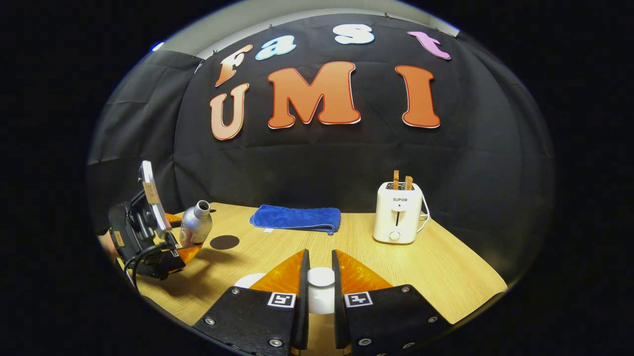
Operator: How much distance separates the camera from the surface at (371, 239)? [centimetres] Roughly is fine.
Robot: 39 centimetres
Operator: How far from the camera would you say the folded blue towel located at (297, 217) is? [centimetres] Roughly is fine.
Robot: 55 centimetres
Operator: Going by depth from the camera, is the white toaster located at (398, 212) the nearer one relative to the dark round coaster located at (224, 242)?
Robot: yes
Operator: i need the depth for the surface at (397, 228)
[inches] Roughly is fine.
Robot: 13 inches
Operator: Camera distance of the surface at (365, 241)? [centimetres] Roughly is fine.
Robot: 39 centimetres
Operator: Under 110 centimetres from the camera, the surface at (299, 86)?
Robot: yes
